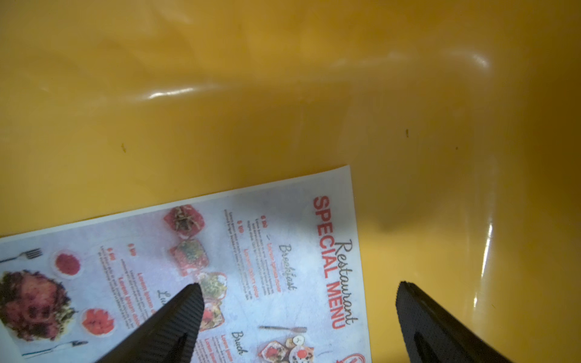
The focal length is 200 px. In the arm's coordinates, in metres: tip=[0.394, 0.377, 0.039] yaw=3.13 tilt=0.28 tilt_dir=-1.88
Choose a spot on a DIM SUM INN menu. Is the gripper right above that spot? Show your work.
DIM SUM INN menu: pixel (265, 243)
Spot straight below the gripper: (292, 263)
Offset right in the picture: about -0.015 m
Offset up in the picture: about 0.012 m
Picture right, in the arm's axes = (cos(yaw), sin(yaw)) = (cos(3.13), sin(3.13)) = (-1.000, 0.012)
Picture up, in the arm's axes = (-sin(yaw), cos(yaw)) = (-0.012, -1.000)
Move = offset right * picture right + offset up * picture up = -0.015 * (-1.000, 0.012) + 0.012 * (-0.012, -1.000) = (0.015, -0.012) m
New position = tip + move = (0.394, 0.377) + (0.015, -0.012) = (0.409, 0.365) m
Distance to move = sqrt(0.015^2 + (-0.012)^2) = 0.019 m
Lined up (within 0.02 m)? 0.019 < 0.02, so yes
